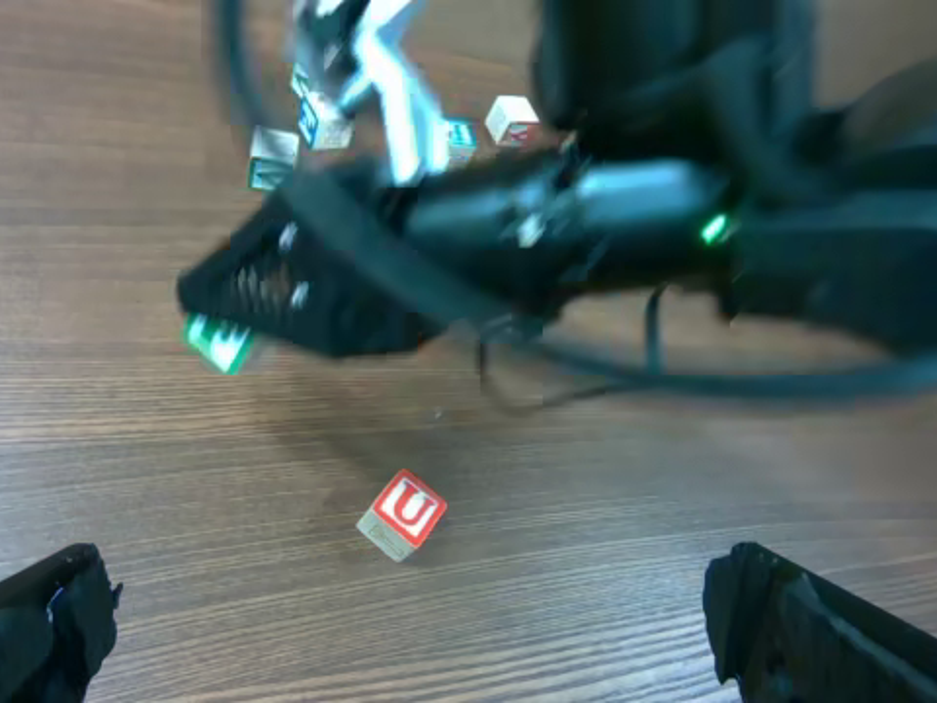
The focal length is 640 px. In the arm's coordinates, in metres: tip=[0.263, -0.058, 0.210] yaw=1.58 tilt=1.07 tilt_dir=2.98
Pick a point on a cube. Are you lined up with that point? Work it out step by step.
Cube: pixel (403, 516)
Going straight down, the gripper lands at: (256, 701)
Gap right in the image: about 0.056 m
Gap up in the image: about 0.079 m
Image right, in the arm's axes = (cos(yaw), sin(yaw)) = (cos(1.58), sin(1.58)) = (-0.009, 1.000)
Image up, in the arm's axes = (-sin(yaw), cos(yaw)) = (-1.000, -0.009)
Move = gap right * image right + gap up * image up = 0.056 * (-0.009, 1.000) + 0.079 * (-1.000, -0.009) = (-0.080, 0.055) m
Goal = tip + move = (0.263, -0.058) + (-0.080, 0.055) = (0.183, -0.003) m
Distance to move = sqrt((-0.080)^2 + 0.055^2) = 0.097 m
Lined up (within 0.02 m)? 0.097 >= 0.02, so no
